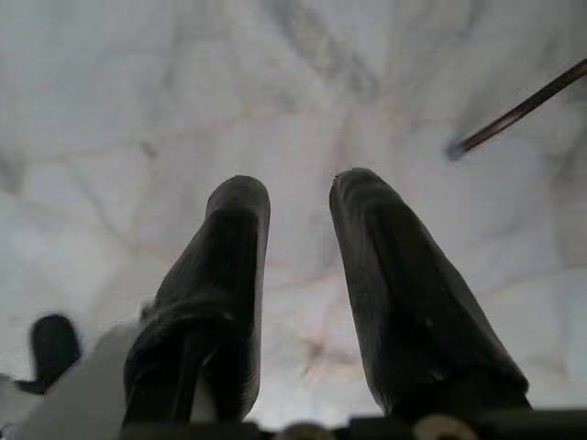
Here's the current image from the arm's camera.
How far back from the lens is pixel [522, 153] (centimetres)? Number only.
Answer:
82.7
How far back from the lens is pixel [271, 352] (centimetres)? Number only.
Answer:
64.4
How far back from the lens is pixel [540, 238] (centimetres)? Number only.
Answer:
82.4
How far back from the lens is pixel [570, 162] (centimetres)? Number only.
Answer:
84.3
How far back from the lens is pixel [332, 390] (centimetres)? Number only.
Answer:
65.3
